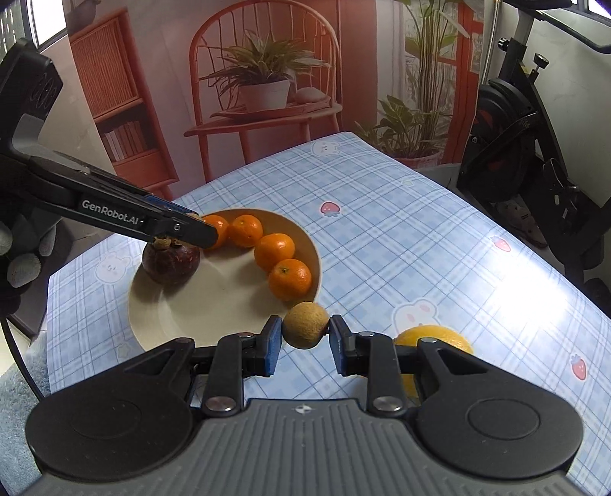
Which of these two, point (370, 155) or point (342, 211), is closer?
point (342, 211)

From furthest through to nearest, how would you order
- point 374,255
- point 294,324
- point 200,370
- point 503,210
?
point 503,210
point 374,255
point 294,324
point 200,370

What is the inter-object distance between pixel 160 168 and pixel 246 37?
418mm

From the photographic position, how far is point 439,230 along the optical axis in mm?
283

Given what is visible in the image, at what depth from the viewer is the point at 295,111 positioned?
2.251ft

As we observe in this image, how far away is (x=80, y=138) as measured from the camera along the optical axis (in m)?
0.692

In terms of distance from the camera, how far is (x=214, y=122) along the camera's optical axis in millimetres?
666

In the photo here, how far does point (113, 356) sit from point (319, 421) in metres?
0.238

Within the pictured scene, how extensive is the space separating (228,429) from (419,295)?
215 mm

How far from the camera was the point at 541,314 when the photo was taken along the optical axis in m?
0.199

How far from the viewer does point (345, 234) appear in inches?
11.26

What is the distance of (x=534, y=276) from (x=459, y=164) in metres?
0.837

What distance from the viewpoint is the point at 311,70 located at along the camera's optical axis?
2.015 ft

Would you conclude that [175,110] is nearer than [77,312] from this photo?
No

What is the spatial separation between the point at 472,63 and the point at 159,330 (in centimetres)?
98.4

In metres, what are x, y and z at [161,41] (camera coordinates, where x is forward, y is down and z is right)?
(0.480, -0.493, -0.330)

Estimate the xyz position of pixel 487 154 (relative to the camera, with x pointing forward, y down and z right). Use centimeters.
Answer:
(81.0, -33.8, 64.6)

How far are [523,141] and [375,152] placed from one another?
2.089ft

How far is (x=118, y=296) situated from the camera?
0.254 m

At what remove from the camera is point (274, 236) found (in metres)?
0.243

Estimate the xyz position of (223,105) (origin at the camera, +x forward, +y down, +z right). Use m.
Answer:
(0.639, -0.367, -0.196)

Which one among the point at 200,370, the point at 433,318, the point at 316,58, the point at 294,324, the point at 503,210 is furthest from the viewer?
the point at 503,210

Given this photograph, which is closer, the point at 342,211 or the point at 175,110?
the point at 342,211
